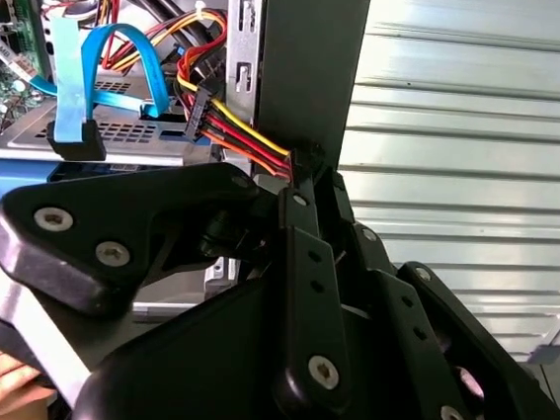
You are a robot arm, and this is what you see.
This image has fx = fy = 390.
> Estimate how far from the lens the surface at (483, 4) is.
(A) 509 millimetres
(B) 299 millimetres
B
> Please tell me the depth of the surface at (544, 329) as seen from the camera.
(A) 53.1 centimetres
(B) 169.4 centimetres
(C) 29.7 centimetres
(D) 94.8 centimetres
A
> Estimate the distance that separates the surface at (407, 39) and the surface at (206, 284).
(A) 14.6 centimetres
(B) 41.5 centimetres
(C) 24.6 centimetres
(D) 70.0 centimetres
C
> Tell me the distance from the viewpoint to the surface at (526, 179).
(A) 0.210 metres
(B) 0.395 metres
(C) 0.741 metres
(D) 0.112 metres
B
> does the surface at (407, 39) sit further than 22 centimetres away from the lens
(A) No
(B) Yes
B
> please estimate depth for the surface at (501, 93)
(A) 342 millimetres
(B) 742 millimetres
A
